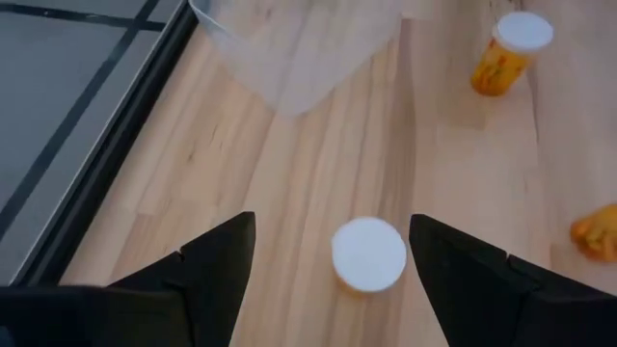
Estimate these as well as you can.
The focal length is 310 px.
The gripper, to aim squarely at the round white cap seen at (369, 250), must move in the image down.
Relative to the end effector, the round white cap seen at (369, 250) falls on the right.
